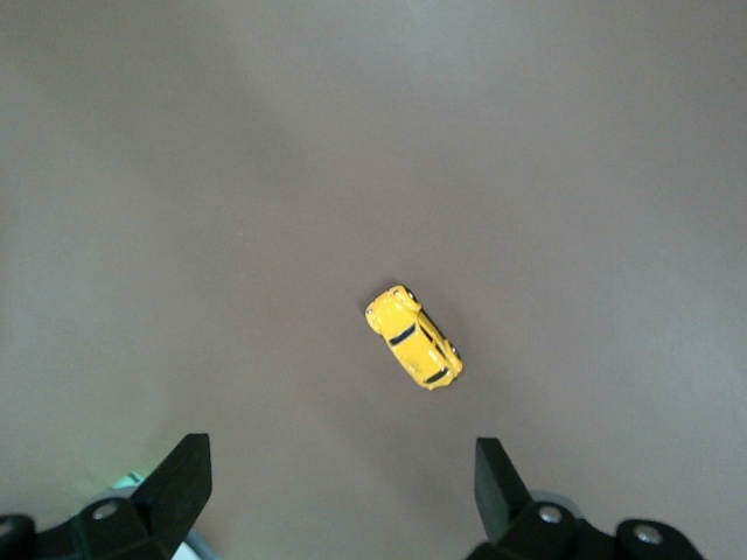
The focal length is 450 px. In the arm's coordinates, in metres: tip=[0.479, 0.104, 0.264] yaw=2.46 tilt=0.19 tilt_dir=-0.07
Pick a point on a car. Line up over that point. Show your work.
Car: at (398, 317)
Where the gripper would land: (406, 281)
Error right in the image ≈ -0.005 m
Error up in the image ≈ -0.027 m
Image right, in the arm's axes = (cos(yaw), sin(yaw)) = (cos(2.46), sin(2.46)) = (-0.777, 0.630)
Image up, in the arm's axes = (-sin(yaw), cos(yaw)) = (-0.630, -0.777)
Move = error right × image right + error up × image up = -0.005 × (-0.777, 0.630) + (-0.027) × (-0.630, -0.777) = (0.021, 0.018) m
Target = tip + move = (0.479, 0.104) + (0.021, 0.018) = (0.500, 0.122) m
Distance to move = √(0.021² + 0.018²) = 0.028 m
Lined up before moving (within 0.02 m)? 0.028 ≥ 0.02, so no
